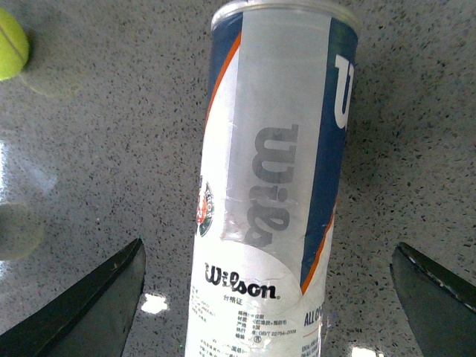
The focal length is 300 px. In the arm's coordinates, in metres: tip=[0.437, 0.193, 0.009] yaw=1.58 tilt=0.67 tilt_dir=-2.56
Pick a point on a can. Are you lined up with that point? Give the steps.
Can: at (271, 187)
Going straight down, the gripper lands at: (278, 239)
Gap right in the image ~ -0.003 m
Gap up in the image ~ 0.021 m
Image right, in the arm's axes = (cos(yaw), sin(yaw)) = (cos(1.58), sin(1.58)) = (-0.009, 1.000)
Image up, in the arm's axes = (-sin(yaw), cos(yaw)) = (-1.000, -0.009)
Move = gap right * image right + gap up * image up = -0.003 * (-0.009, 1.000) + 0.021 * (-1.000, -0.009) = (-0.021, -0.003) m
Goal = tip + move = (0.437, 0.193) + (-0.021, -0.003) = (0.416, 0.190) m
Length of the move = sqrt((-0.021)**2 + (-0.003)**2) = 0.021 m
Lined up (within 0.02 m)? 0.021 >= 0.02, so no
